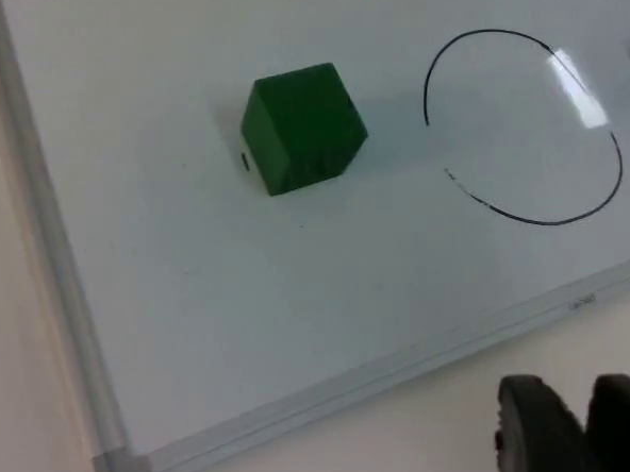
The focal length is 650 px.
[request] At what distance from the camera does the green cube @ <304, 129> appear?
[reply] 34.8 centimeters
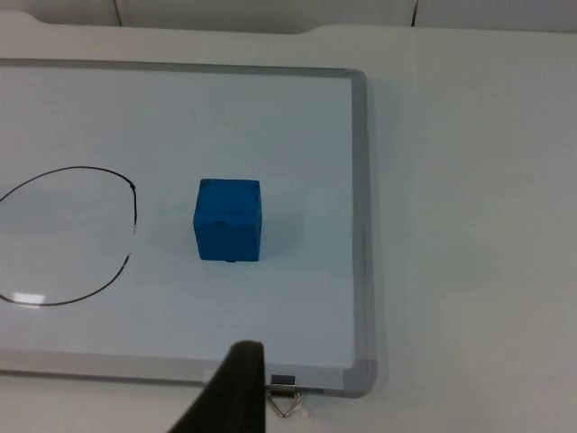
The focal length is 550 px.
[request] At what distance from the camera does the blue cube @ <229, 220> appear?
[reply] 42.2 centimeters
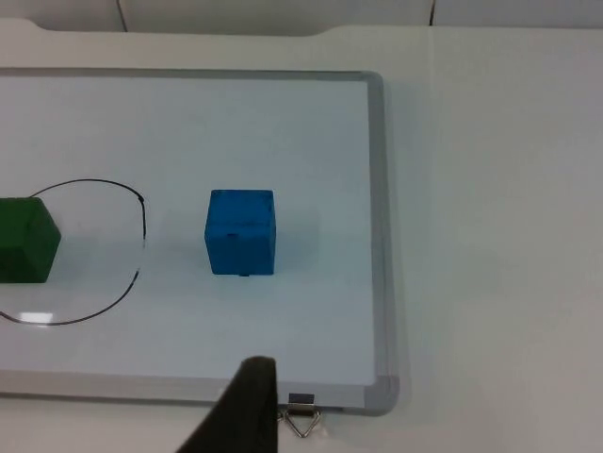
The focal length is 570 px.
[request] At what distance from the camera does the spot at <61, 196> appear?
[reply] 53.1 centimeters
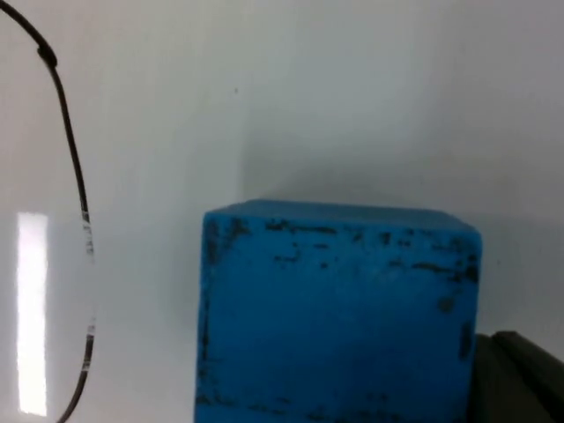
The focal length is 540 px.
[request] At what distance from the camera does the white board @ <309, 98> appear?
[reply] 14.6 centimeters
